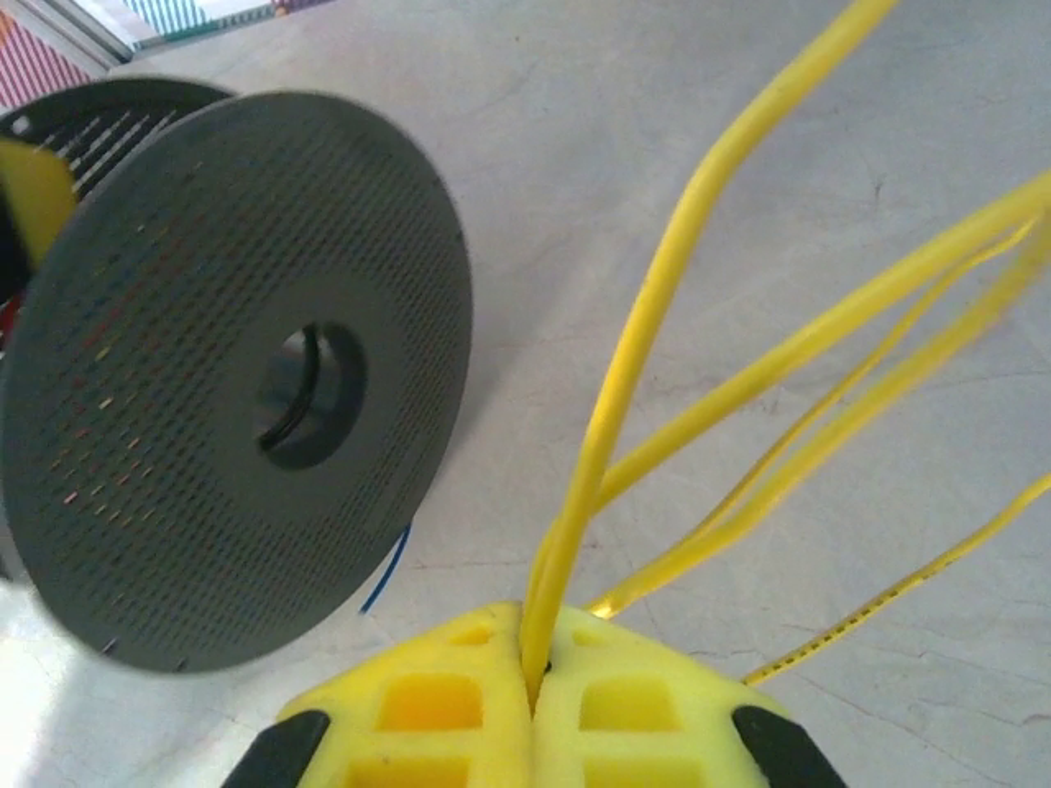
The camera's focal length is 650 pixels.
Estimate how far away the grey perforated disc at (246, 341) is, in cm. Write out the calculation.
Physical size ≈ 18.2 cm
Endpoints: (132, 663), (334, 99)
Apparent size = sqrt((334 - 132)^2 + (663 - 99)^2) = 599 px
Distance = focal length * physical size / apparent size = 650 * 18.2 / 599 = 19.7 cm
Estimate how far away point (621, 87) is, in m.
0.391
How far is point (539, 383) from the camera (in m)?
0.351
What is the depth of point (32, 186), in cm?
16.7
